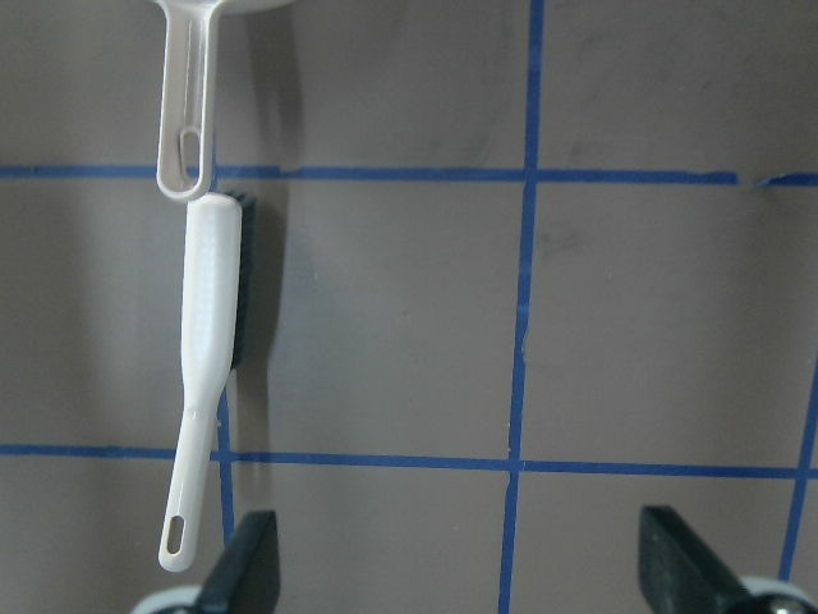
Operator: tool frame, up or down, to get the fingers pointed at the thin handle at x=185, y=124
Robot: The gripper should go up.
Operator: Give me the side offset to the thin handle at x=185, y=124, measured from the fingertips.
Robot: Something like 6.4 in left.
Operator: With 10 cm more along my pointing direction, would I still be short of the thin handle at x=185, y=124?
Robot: yep
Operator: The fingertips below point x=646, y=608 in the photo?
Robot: Nope.
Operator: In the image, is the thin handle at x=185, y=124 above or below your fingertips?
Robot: In the image, the thin handle at x=185, y=124 is above the fingertips.
